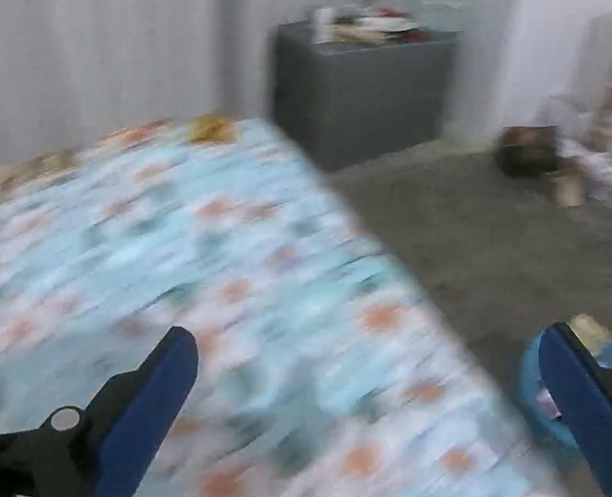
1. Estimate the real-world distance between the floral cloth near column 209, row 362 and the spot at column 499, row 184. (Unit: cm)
128.4 cm.
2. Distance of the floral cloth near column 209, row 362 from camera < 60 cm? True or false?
True.
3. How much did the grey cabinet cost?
I can't tell its price from the photo.
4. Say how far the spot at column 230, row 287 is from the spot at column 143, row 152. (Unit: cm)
22.7 cm.
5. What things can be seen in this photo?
There is a flower-print bed or covered surface, a dark grey cabinet with items on top, a pale curtain or wall, a blue container on the floor, some clutter by the wall, and two dark blue gripper fingers.
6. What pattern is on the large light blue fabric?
It has a floral pattern with white and orange flowers.
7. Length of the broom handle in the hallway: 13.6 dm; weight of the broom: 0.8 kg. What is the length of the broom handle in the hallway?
13.6 dm
